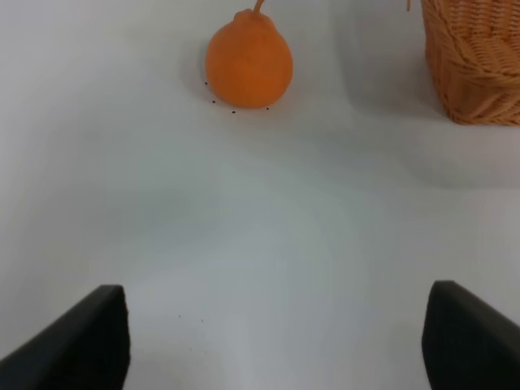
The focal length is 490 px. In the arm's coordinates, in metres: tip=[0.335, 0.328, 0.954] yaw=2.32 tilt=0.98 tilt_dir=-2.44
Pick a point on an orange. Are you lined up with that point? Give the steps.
Orange: at (249, 63)
Where the gripper would land if lowered straight down: below the image
Offset right in the image ≈ -0.003 m
Offset up in the image ≈ 0.302 m
Image right, in the arm's axes = (cos(yaw), sin(yaw)) = (cos(2.32), sin(2.32)) = (-0.681, 0.732)
Image up, in the arm's axes = (-sin(yaw), cos(yaw)) = (-0.732, -0.681)
Move = offset right × image right + offset up × image up = -0.003 × (-0.681, 0.732) + 0.302 × (-0.732, -0.681) = (-0.219, -0.208) m
Goal = tip + move = (0.335, 0.328) + (-0.219, -0.208) = (0.116, 0.120) m
Length of the move = √((-0.219)² + (-0.208)²) = 0.302 m
Lined up (within 0.02 m)? 0.302 ≥ 0.02, so no
